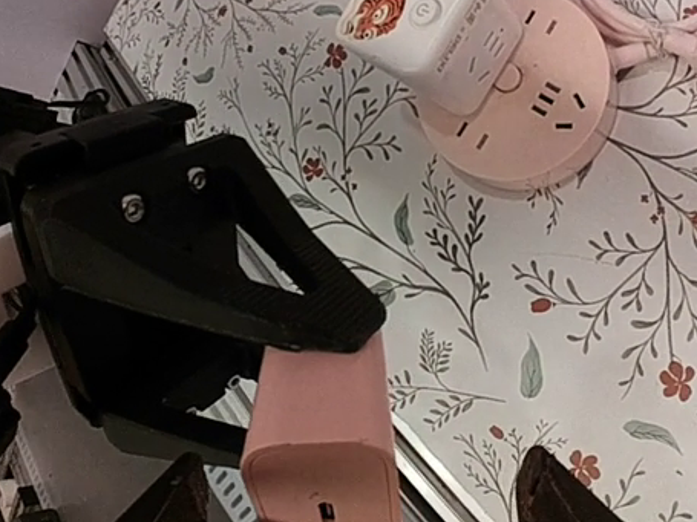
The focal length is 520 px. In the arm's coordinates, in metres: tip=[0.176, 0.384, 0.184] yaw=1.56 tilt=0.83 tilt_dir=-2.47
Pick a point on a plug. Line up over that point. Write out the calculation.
Plug: at (323, 458)
Spot straight below the gripper: (362, 478)
Error right in the image: about 0.004 m
Error up in the image: about 0.009 m
Image right, in the arm's axes = (cos(yaw), sin(yaw)) = (cos(1.56), sin(1.56)) = (0.011, 1.000)
Image up, in the arm's axes = (-sin(yaw), cos(yaw)) = (-1.000, 0.011)
Move = error right * image right + error up * image up = 0.004 * (0.011, 1.000) + 0.009 * (-1.000, 0.011) = (-0.009, 0.004) m
Goal = tip + move = (0.176, 0.384) + (-0.009, 0.004) = (0.167, 0.388) m
Distance to move = sqrt((-0.009)^2 + 0.004^2) = 0.010 m
Lined up before the move (within 0.02 m)? 0.010 < 0.02, so yes
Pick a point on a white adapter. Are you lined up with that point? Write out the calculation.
White adapter: at (418, 11)
Spot straight below the gripper: (362, 478)
Error right in the image: about -0.023 m (measured in the arm's xy plane; from this camera angle, the point appears right of the landing spot)
Error up in the image: about 0.148 m
Image right, in the arm's axes = (cos(yaw), sin(yaw)) = (cos(1.56), sin(1.56)) = (0.011, 1.000)
Image up, in the arm's axes = (-sin(yaw), cos(yaw)) = (-1.000, 0.011)
Move = error right * image right + error up * image up = -0.023 * (0.011, 1.000) + 0.148 * (-1.000, 0.011) = (-0.148, -0.021) m
Goal = tip + move = (0.176, 0.384) + (-0.148, -0.021) = (0.028, 0.363) m
Distance to move = sqrt((-0.148)^2 + (-0.021)^2) = 0.149 m
Lined up (within 0.02 m)? 0.149 >= 0.02, so no
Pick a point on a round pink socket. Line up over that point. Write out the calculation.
Round pink socket: at (523, 98)
Spot straight below the gripper: (362, 478)
Error right in the image: about -0.002 m
Error up in the image: about 0.126 m
Image right, in the arm's axes = (cos(yaw), sin(yaw)) = (cos(1.56), sin(1.56)) = (0.011, 1.000)
Image up, in the arm's axes = (-sin(yaw), cos(yaw)) = (-1.000, 0.011)
Move = error right * image right + error up * image up = -0.002 * (0.011, 1.000) + 0.126 * (-1.000, 0.011) = (-0.126, -0.001) m
Goal = tip + move = (0.176, 0.384) + (-0.126, -0.001) = (0.050, 0.383) m
Distance to move = sqrt((-0.126)^2 + (-0.001)^2) = 0.126 m
Lined up before the move (within 0.02 m)? 0.126 >= 0.02, so no
